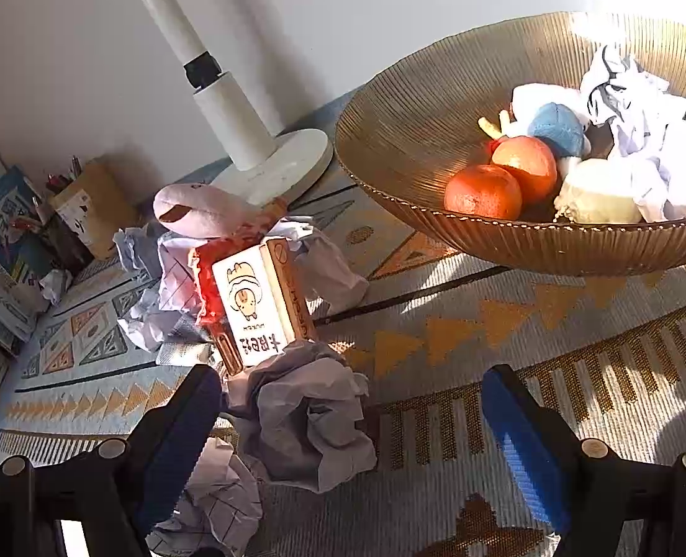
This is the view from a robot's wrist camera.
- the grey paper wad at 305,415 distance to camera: 12.4 centimetres.
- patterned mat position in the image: 621,342
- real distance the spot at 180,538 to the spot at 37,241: 57.9 centimetres.
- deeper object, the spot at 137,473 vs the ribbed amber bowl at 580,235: The ribbed amber bowl at 580,235.
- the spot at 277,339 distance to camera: 17.0 centimetres.
